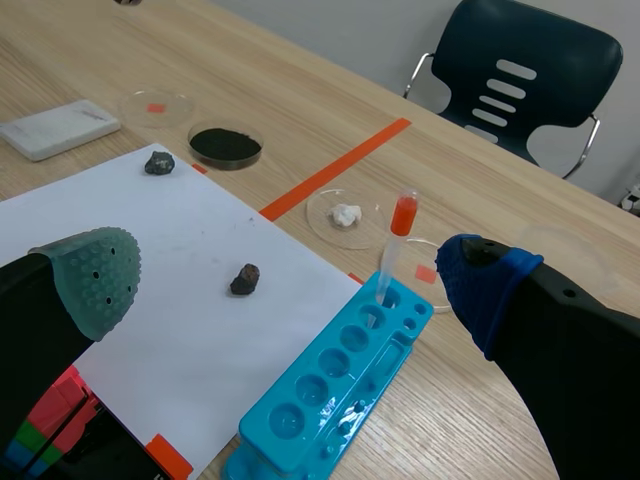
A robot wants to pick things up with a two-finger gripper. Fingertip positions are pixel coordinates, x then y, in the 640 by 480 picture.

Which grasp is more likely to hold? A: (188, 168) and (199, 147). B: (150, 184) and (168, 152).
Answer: B

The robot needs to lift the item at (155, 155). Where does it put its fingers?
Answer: [[138, 179], [180, 156]]

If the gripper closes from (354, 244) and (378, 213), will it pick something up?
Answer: No

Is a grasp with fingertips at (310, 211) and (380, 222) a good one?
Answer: Yes

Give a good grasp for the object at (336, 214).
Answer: [[320, 206], [370, 228]]

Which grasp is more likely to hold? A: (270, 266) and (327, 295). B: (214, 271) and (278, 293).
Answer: B

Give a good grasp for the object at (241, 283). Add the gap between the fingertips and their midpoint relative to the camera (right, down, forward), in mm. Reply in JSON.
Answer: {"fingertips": [[229, 272], [264, 295]], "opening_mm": 38, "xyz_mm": [-69, 40, 340]}

